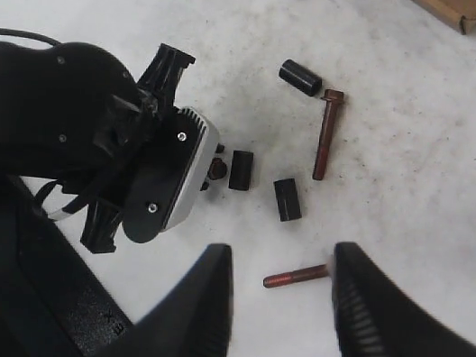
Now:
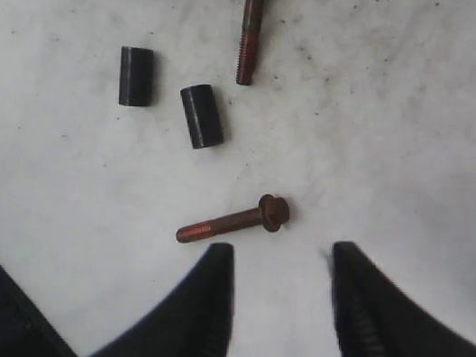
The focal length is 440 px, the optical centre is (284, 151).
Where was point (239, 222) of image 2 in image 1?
[311, 274]
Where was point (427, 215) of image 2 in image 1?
[443, 275]
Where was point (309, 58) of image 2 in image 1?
[363, 165]
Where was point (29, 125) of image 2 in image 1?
hidden
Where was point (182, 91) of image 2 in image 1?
[275, 182]
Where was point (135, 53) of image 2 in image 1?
[241, 154]
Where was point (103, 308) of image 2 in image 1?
hidden
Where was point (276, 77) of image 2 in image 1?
[340, 176]
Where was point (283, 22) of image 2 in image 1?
[345, 141]
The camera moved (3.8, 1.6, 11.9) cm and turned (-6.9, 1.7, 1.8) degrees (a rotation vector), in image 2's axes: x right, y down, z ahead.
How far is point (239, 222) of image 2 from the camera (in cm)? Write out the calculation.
Match in image 1: (311, 274)
Lens distortion: small
Without the rotation = (311, 274) rotated by (6.9, -1.7, -1.8) degrees = (300, 218)
Shift in x = 300 - 239 = 61 px
Pixels from centre = 300 - 284 = 16 px
Depth = (focal length × move right - pixels from centre × move ahead) / shift = (440 × 3.8 - 16 × 11.9) / 61 = (1672 - 190.4) / 61 = 1481.6 / 61 = 24.3 cm
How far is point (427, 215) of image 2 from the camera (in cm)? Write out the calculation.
Match in image 1: (443, 275)
Lens distortion: small
Without the rotation = (443, 275) rotated by (6.9, -1.7, -1.8) degrees = (427, 214)
Shift in y = 214 - 215 = -1 px, too small to triangulate
Depth ≈ 21.6 cm
